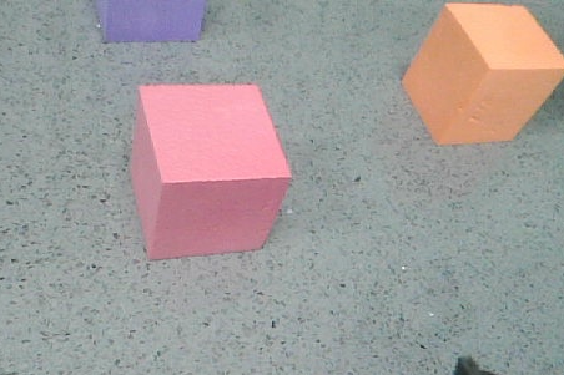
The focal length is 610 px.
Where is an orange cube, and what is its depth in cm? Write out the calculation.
Position in the image: (486, 67)
Edges: (429, 32), (531, 117)
Span in pixels = √((531 - 429)² + (117 - 32)²) = 133 px
Real span ≈ 8.3 cm
Depth = focal length · real span / span in pixels = 610 · 8.3 / 133 = 38.1 cm
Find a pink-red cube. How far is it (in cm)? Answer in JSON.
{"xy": [211, 171], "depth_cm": 26.4}
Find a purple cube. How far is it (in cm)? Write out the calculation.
Position in the image: (164, 28)
Edges: (100, 21), (201, 21)
Span in pixels = 201 - 100 = 101 px
Real span ≈ 6.3 cm
Depth = focal length · real span / span in pixels = 610 · 6.3 / 101 = 38.0 cm
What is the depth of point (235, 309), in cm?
29.5
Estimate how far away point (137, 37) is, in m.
0.384
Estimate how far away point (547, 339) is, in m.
0.323
